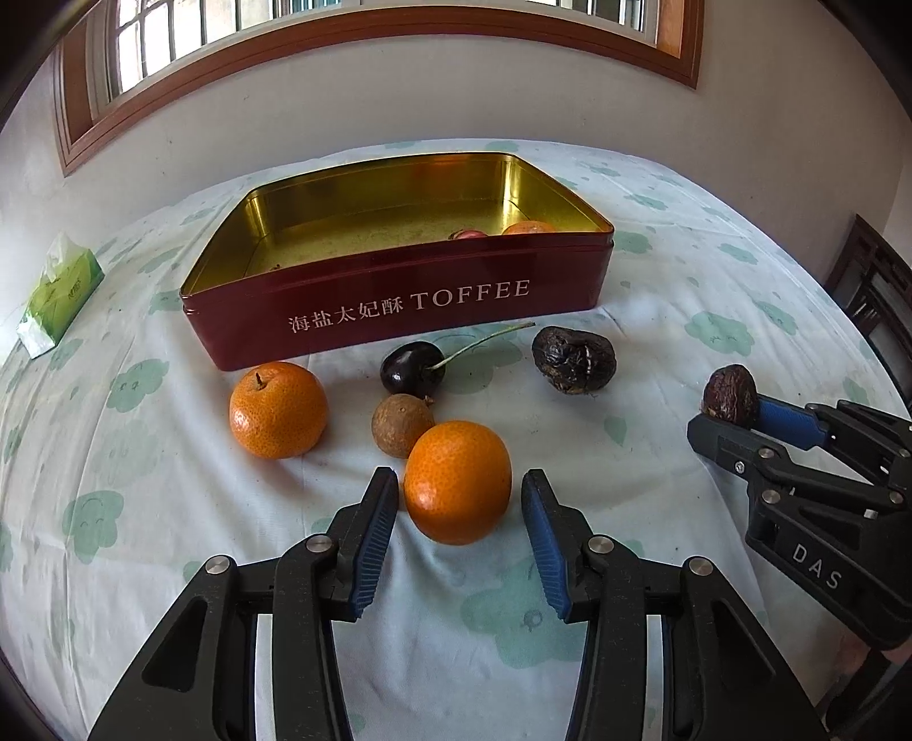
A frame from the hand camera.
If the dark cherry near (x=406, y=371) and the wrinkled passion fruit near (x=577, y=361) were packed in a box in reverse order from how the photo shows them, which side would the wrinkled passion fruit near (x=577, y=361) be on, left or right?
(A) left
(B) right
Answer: A
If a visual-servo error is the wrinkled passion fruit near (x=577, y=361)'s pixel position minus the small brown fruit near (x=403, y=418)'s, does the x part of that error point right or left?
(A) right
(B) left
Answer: A
